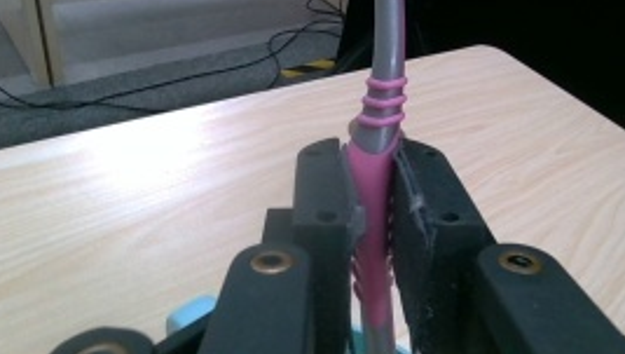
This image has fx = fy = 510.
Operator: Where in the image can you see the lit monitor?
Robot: I can't find the lit monitor in this picture.
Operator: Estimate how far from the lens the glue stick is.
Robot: I don't see any glue stick in this image.
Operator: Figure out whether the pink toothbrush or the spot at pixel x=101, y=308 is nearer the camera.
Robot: It's the pink toothbrush.
